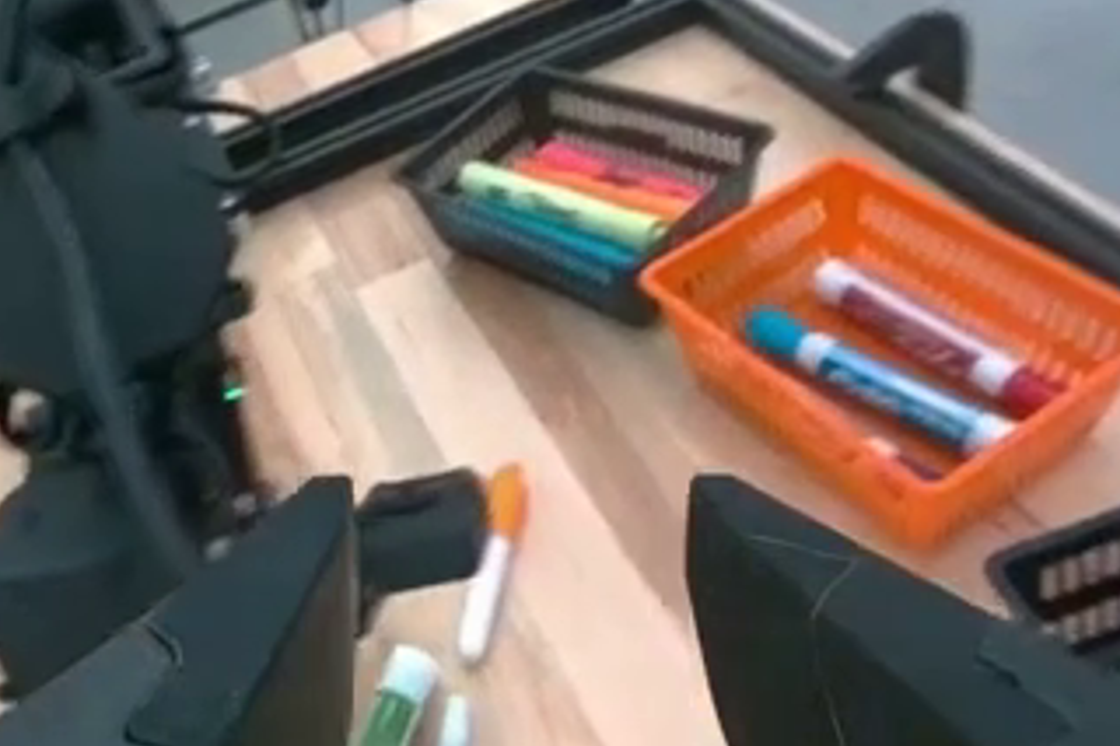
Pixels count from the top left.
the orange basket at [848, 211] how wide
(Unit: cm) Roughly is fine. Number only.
15

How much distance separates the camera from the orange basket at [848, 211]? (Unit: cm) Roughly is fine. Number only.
49

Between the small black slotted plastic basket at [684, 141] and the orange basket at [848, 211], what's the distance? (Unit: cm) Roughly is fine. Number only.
10

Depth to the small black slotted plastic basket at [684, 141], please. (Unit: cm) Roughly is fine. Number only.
56

